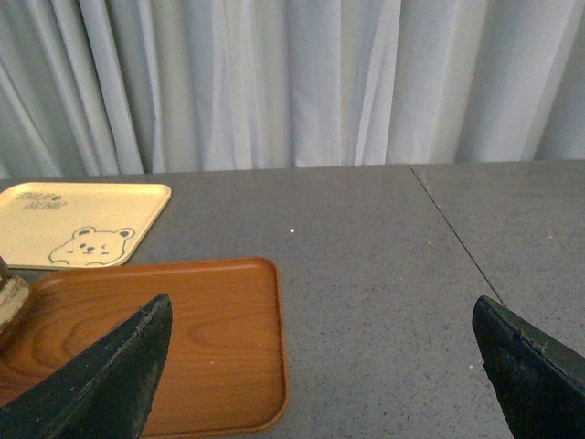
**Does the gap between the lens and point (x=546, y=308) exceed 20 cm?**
Yes.

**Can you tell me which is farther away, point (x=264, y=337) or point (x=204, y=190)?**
Point (x=204, y=190).

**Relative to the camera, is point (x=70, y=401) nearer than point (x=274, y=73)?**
Yes.

